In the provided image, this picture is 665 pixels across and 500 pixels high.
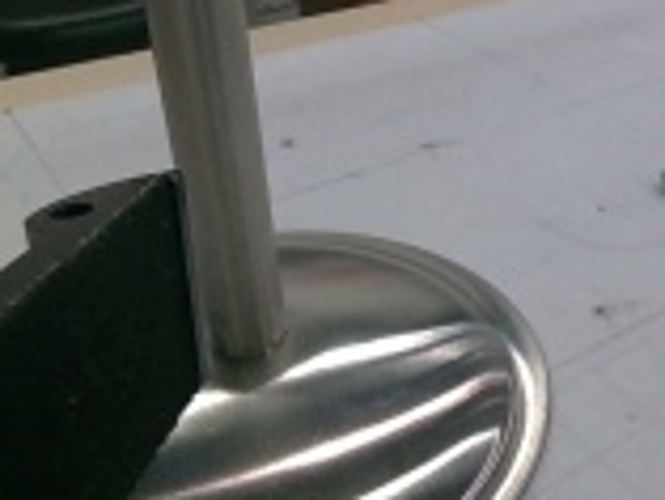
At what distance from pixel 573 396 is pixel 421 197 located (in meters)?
0.113

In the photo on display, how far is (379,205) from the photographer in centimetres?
32.7

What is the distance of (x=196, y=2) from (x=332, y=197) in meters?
0.147

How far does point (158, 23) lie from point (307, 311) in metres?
0.100

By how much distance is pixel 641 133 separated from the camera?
0.357 metres

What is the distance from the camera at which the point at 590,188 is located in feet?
1.062

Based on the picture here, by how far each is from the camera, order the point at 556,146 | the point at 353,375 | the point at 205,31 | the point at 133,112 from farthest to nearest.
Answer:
the point at 133,112 → the point at 556,146 → the point at 353,375 → the point at 205,31

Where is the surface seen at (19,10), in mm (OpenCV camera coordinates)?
(-365, -290, 1188)

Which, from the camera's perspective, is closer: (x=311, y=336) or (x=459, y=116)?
(x=311, y=336)

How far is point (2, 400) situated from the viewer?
2.92 inches

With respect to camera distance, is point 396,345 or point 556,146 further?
point 556,146

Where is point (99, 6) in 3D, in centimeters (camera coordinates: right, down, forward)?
(-27.5, -29.9, 118.7)

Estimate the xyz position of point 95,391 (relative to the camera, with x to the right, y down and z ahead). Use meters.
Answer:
(-0.019, 0.012, 0.086)

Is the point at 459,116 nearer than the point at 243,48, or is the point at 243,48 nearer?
the point at 243,48

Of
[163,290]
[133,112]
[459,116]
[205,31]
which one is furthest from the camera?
[133,112]

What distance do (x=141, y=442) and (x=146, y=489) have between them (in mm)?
130

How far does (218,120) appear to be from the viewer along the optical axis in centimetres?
20.4

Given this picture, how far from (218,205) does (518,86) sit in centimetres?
22.8

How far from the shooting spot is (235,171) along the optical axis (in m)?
0.211

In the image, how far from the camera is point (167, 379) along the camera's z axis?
0.320 feet

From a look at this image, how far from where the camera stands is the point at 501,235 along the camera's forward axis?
0.304 metres

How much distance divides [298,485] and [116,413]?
135 mm

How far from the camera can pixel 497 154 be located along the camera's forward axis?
0.352m
